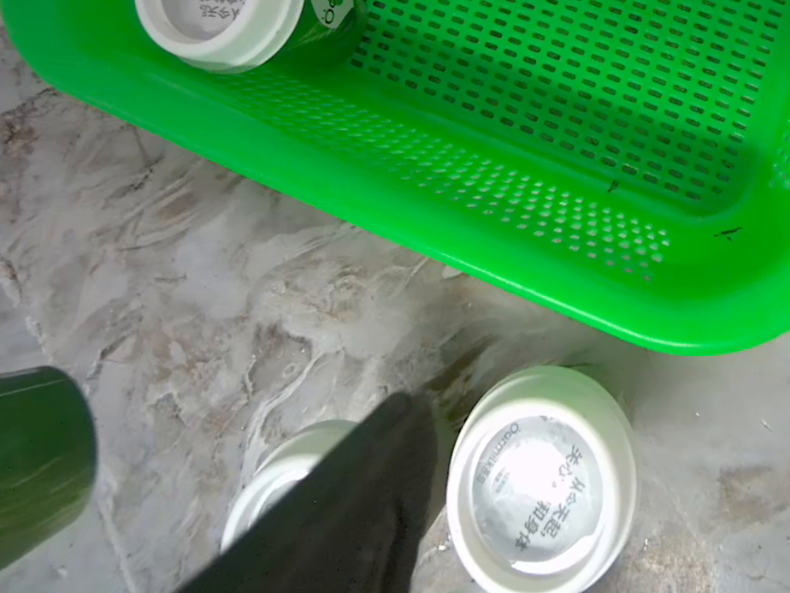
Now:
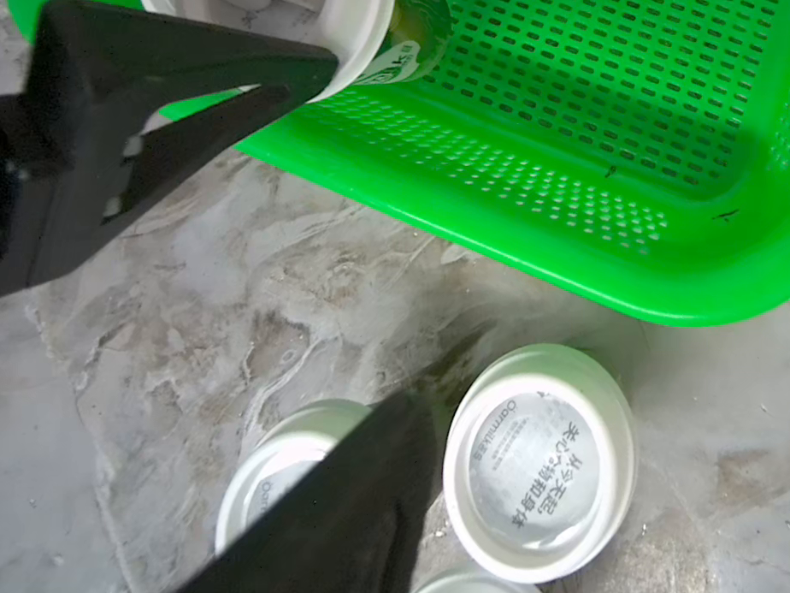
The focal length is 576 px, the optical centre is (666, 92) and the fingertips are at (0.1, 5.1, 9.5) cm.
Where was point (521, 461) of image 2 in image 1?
[524, 485]
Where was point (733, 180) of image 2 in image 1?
[736, 195]
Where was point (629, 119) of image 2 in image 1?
[631, 133]
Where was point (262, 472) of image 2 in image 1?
[268, 490]
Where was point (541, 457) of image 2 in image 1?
[544, 481]
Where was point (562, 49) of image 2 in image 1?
[563, 62]
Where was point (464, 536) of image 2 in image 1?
[467, 558]
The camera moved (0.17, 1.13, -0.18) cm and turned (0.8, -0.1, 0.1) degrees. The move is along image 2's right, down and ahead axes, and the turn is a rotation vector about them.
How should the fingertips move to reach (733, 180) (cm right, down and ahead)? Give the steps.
Same point in image 1: (736, 195)
Lens distortion: small
With the camera's turn undone = (736, 195) rotated by (-0.8, 0.1, -0.1) degrees = (737, 203)
Disparity in y = 203 - 180 = 23 px
Pixels from centre = 203 - 92 = 111 px
Depth = (focal length * move down - pixels from centre * move ahead) / disparity = (576 * 1.13 - 111 * (-0.18)) / 23 = (650.88 - (-19.98)) / 23 = 670.86 / 23 = 29.2 cm
Right of the camera ≈ 3.4 cm
Down from the camera ≈ 4.1 cm
Offset = (right, down, depth) - fingertips = (3.4, 4.1, 29.2) - (0.1, 5.1, 9.5) = (3.3, -1.0, 19.7) cm
Between the fingers? no
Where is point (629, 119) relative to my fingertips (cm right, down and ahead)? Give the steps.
Same point in image 1: (631, 133)
Lens distortion: small
With the camera's turn undone = (631, 133) rotated by (-0.8, 0.1, -0.1) degrees = (632, 141)
Disparity in y = 141 - 119 = 22 px
Pixels from centre = 141 - 92 = 49 px
Depth = (focal length * move down - pixels from centre * move ahead) / disparity = (576 * 1.13 - 49 * (-0.18)) / 22 = (650.88 - (-8.82)) / 22 = 659.7 / 22 = 30.0 cm
Right of the camera = (x - centre x) * depth / focal length = (629 - 666) * 30.0 / 576 = -1.9 cm
Down from the camera = (y - centre y) * depth / focal length = (119 - 92) * 30.0 / 576 = 1.4 cm
Offset = (right, down, depth) - fingertips = (-1.9, 1.4, 30.0) - (0.1, 5.1, 9.5) = (-2.0, -3.7, 20.5) cm
Between the fingers? no
